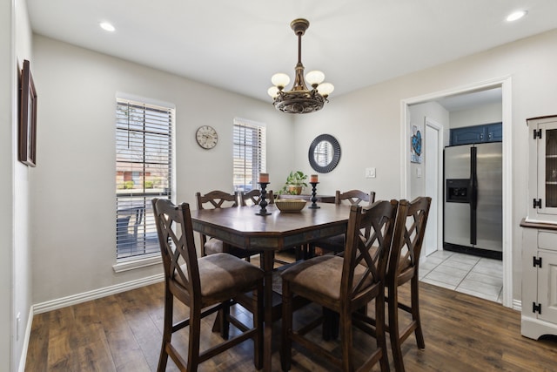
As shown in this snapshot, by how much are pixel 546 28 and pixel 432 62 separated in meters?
0.85

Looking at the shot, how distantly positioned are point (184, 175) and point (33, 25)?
178 centimetres

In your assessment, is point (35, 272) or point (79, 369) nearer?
point (79, 369)

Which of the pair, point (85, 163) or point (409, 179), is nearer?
point (85, 163)

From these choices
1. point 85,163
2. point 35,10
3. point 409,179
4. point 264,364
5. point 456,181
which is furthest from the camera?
point 456,181

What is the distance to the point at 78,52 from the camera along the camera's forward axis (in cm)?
238

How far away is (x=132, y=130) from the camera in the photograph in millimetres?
2729

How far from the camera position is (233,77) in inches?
123

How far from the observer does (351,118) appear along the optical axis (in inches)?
143

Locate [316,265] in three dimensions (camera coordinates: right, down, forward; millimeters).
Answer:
(233, 488, 1563)

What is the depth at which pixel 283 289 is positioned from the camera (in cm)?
152

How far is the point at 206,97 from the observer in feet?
10.9

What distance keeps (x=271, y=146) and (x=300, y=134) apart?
1.94 feet

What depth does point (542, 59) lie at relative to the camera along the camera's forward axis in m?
2.19

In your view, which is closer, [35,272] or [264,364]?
[264,364]

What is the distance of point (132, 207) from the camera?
275cm

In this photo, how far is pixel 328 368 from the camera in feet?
5.07

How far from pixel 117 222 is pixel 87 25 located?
180 centimetres

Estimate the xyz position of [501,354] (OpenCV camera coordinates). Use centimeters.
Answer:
(147, 110, 167)

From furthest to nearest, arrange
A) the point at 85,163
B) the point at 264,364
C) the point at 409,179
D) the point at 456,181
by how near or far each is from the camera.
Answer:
the point at 456,181, the point at 409,179, the point at 85,163, the point at 264,364

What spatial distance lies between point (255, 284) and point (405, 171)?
2.42 meters

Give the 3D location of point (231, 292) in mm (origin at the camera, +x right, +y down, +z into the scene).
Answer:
(-265, 592, 1416)

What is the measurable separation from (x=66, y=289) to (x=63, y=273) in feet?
0.49
